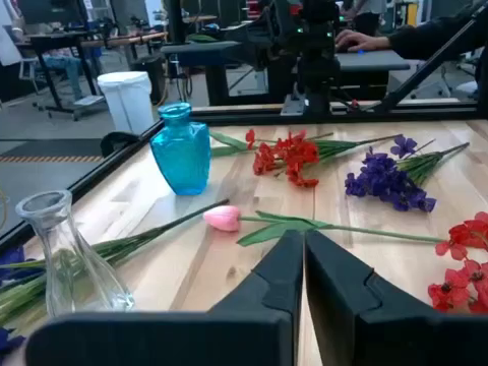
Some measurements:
Someone sees this photo directly on a screen. Which half, left or right, should they look at to find the purple sprig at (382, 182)?
Answer:
right
When the wrist drifts right in the image from above the purple sprig, is it going away from or toward the blue vase?
Answer:
away from
